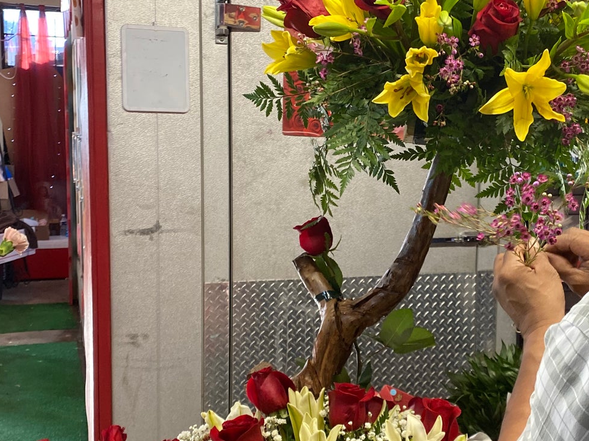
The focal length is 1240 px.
The nearer to the camera, of the tree branch trunk and the diamond plate metal panel at column 295, row 329, is the tree branch trunk.
